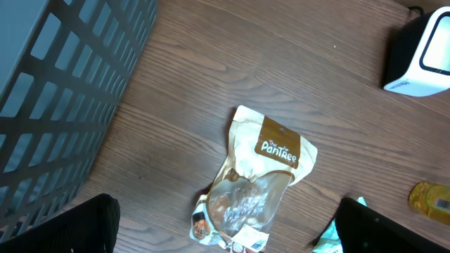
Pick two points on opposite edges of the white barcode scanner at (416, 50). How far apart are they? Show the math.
Actual size: about 13.2 cm
Edges: (416, 18), (416, 96)
Size in pixels = 96 - 18 = 78 px
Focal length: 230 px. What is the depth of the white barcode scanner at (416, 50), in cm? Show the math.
Distance = focal length * actual size / size in pixels = 230 * 13.2 / 78 = 38.9 cm
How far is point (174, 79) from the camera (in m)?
0.369
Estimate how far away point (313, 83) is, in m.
0.399
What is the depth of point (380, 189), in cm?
40.5
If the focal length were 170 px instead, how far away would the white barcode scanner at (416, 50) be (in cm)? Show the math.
Distance = focal length * actual size / size in pixels = 170 * 13.2 / 78 = 28.8 cm
